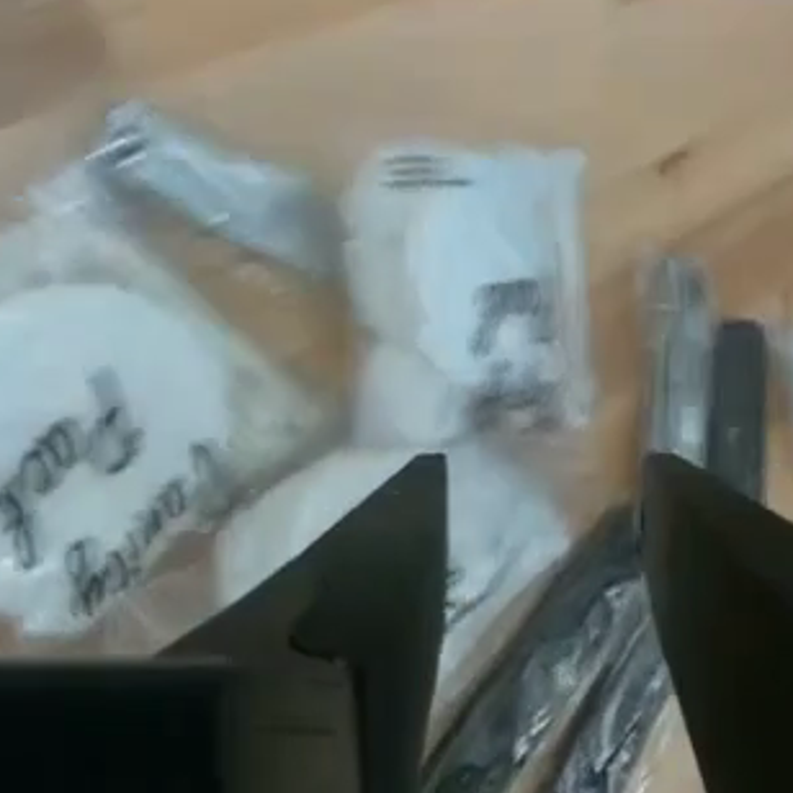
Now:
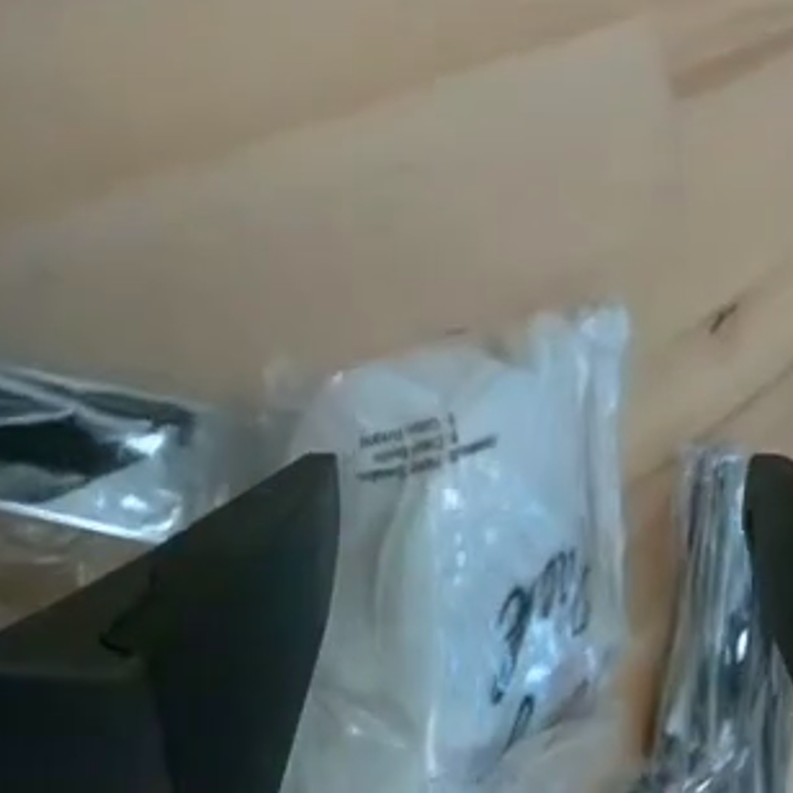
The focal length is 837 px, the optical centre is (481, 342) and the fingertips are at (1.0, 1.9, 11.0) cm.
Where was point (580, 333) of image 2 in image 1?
[544, 158]
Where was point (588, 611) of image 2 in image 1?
[551, 333]
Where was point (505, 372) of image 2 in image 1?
[476, 155]
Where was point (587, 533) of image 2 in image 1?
[548, 281]
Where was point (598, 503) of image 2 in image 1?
[560, 263]
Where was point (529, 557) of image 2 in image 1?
[498, 268]
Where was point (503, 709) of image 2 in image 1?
[485, 367]
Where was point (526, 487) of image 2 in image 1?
[495, 225]
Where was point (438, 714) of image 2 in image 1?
[445, 355]
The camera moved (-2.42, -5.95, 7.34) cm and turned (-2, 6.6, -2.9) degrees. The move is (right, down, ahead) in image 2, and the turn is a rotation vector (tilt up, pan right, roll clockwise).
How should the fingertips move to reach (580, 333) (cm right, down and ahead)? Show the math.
Match in image 1: (544, 158)
Lens distortion: small
With the camera's turn undone = (544, 158) rotated by (2, -6.6, 2.9) degrees = (458, 129)
Shift in y = 129 - 333 = -204 px
Pixels from centre = 129 - 342 = -213 px
Depth = (focal length · move down - pixels from centre · move ahead) / shift = (837 · (-5.95) - (-213) · 7.34) / (-204) = (-4980.15 - (-1563.42)) / (-204) = -3416.73 / (-204) = 16.7 cm
Right of the camera = (x - centre x) · depth / focal length = (580 - 481) · 16.7 / 837 = 2.0 cm
Down from the camera = (y - centre y) · depth / focal length = (333 - 342) · 16.7 / 837 = -0.2 cm
Offset = (right, down, depth) - fingertips = (2.0, -0.2, 16.7) - (1.0, 1.9, 11.0) = (1.0, -2.1, 5.7) cm
Would the fingertips close on that exact spot? no
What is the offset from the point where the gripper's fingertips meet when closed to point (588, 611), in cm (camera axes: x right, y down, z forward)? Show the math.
Match in image 1: (551, 333)
Lens distortion: small
With the camera's turn undone = (551, 333) rotated by (2, -6.6, 2.9) degrees = (456, 305)
Shift in y = 305 - 611 = -306 px
Pixels from centre = 305 - 342 = -37 px
Depth = (focal length · move down - pixels from centre · move ahead) / shift = (837 · (-5.95) - (-37) · 7.34) / (-306) = (-4980.15 - (-271.58)) / (-306) = -4708.57 / (-306) = 15.4 cm
Right of the camera = (x - centre x) · depth / focal length = (588 - 481) · 15.4 / 837 = 2.0 cm
Down from the camera = (y - centre y) · depth / focal length = (611 - 342) · 15.4 / 837 = 4.9 cm
Offset = (right, down, depth) - fingertips = (2.0, 4.9, 15.4) - (1.0, 1.9, 11.0) = (1.0, 3.0, 4.4) cm
Would the fingertips close on that exact spot? no
